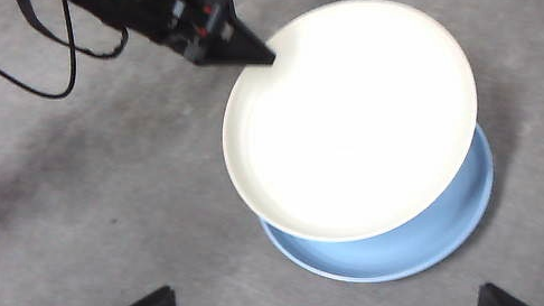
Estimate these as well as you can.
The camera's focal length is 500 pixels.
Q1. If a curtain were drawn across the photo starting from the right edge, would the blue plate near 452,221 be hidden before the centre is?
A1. Yes

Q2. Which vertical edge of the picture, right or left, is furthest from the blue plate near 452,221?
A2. Left

